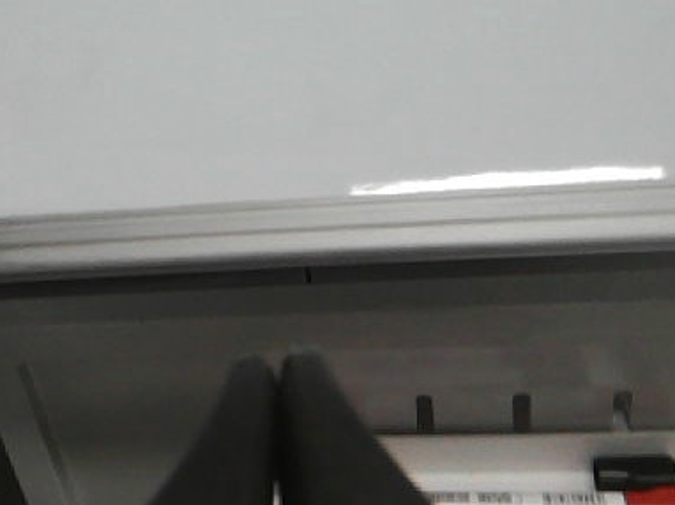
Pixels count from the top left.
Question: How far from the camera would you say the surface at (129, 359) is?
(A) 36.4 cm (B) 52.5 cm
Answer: (A) 36.4 cm

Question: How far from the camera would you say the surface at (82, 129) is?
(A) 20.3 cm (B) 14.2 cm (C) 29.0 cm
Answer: (C) 29.0 cm

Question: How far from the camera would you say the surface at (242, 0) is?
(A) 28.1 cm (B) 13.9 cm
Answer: (A) 28.1 cm

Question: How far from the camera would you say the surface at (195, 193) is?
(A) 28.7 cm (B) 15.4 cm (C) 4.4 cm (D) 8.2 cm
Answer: (A) 28.7 cm

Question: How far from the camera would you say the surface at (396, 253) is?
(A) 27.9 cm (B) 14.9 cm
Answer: (A) 27.9 cm

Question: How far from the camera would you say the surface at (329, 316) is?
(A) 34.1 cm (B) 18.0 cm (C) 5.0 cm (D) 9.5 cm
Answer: (A) 34.1 cm

